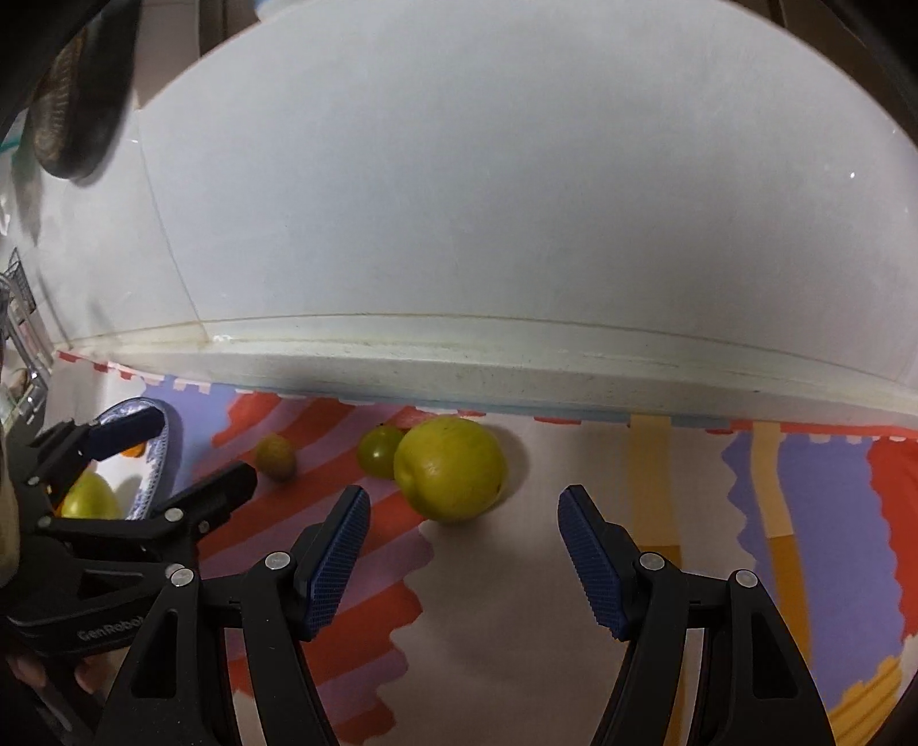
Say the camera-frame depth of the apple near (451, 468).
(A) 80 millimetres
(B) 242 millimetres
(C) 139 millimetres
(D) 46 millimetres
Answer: C
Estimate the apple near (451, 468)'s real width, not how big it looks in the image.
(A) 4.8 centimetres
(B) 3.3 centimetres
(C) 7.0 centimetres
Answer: A
